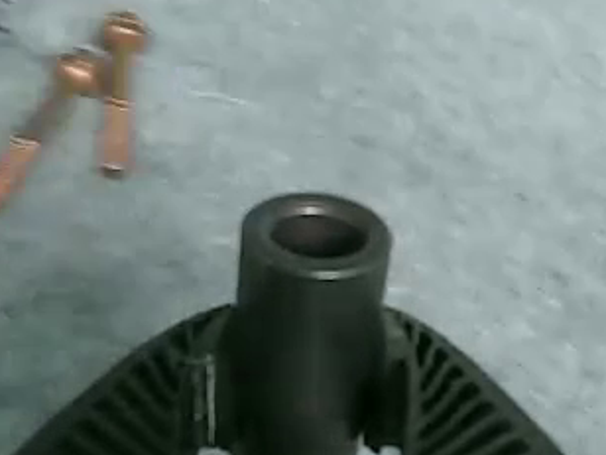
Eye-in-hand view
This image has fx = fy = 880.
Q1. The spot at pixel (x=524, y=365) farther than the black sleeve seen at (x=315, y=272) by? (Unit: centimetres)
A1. 17.7

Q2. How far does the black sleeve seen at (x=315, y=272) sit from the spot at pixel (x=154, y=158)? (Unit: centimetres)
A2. 21.9

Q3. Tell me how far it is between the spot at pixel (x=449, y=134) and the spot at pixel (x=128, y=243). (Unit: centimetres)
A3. 13.1

